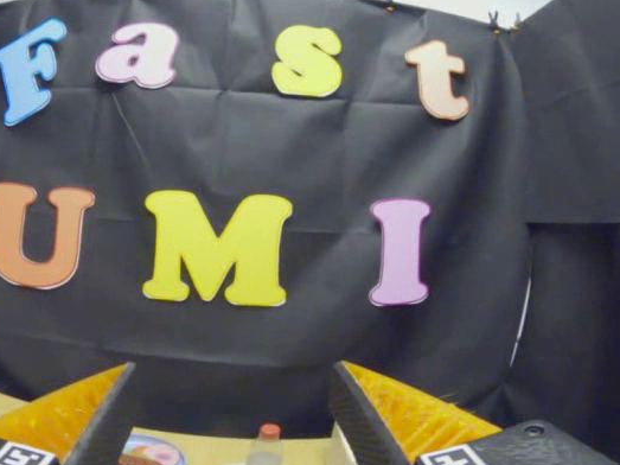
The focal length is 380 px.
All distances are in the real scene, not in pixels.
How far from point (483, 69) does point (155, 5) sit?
105.3 cm

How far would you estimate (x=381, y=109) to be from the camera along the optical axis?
38.40 inches

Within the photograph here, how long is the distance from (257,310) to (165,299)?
0.734ft

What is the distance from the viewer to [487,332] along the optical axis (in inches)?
37.67

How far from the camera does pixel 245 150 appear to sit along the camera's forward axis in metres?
0.904

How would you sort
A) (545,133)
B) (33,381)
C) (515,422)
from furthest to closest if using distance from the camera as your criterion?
(545,133) → (515,422) → (33,381)

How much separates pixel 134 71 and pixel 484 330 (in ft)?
4.093

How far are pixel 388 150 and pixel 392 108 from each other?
0.141 metres

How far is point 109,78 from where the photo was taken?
32.77 inches

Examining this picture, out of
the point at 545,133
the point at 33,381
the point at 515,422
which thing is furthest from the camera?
the point at 545,133

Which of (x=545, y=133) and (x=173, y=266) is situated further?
(x=545, y=133)

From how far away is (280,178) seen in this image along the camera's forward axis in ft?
3.015

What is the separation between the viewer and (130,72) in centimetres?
84.7

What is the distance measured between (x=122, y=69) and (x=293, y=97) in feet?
1.553

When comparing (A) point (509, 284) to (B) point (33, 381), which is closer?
(B) point (33, 381)

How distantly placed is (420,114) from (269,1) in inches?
23.31

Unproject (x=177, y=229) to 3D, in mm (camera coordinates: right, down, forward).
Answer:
(-311, -5, 865)

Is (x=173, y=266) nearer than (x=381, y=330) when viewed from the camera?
Yes

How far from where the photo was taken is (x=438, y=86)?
101.7 cm

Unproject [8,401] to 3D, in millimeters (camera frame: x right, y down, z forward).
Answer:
(-719, 525, 641)

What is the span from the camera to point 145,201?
85.0 cm

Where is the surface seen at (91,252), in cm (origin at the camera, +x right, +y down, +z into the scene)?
(-52.3, 6.4, 81.8)

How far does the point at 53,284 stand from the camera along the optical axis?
78.6cm
